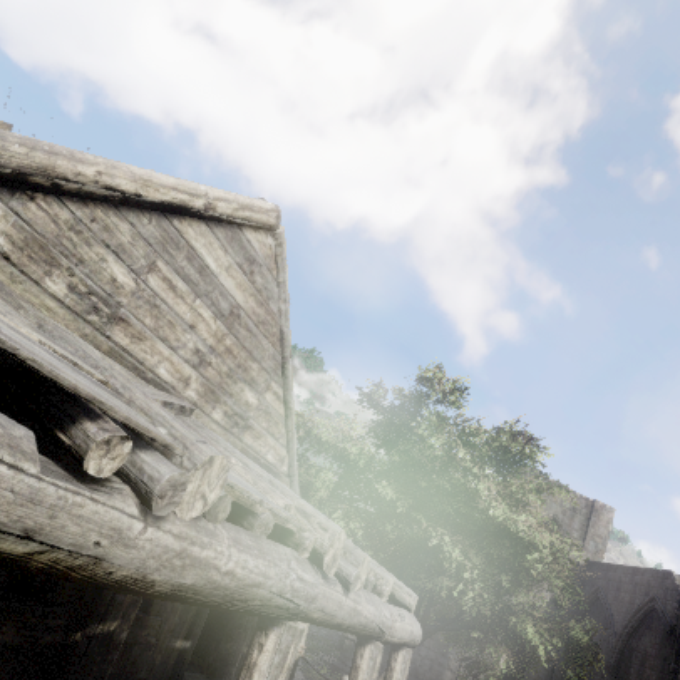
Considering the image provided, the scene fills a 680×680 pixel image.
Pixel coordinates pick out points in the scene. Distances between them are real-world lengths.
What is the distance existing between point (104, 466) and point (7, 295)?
2272 mm

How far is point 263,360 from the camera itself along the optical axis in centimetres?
810

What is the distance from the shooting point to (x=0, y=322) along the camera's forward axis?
117 inches

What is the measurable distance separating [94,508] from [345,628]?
521 centimetres

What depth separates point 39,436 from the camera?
4.95m

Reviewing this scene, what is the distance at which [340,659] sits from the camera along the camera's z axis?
90.9 ft

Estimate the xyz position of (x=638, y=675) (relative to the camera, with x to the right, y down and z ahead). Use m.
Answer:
(13.25, 14.83, 23.48)

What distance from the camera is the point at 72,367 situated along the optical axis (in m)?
3.49

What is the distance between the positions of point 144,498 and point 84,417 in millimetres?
562

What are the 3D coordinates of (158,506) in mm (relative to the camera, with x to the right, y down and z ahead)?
(-1024, 941, 3115)

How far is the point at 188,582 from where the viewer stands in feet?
11.6

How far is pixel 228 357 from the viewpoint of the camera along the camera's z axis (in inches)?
291

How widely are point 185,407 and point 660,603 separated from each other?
26567mm

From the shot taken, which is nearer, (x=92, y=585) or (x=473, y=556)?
(x=92, y=585)

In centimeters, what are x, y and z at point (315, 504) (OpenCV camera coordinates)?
(-74, 520, 1713)

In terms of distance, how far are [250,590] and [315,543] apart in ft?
3.91

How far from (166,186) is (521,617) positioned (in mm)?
15595

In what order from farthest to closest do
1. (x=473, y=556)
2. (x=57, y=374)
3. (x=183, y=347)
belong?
(x=473, y=556) > (x=183, y=347) > (x=57, y=374)

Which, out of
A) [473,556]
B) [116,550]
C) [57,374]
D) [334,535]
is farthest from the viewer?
[473,556]

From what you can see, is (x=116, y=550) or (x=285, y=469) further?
(x=285, y=469)

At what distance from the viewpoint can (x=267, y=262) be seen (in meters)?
7.62

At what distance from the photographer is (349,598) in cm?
664

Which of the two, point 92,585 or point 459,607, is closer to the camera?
point 92,585
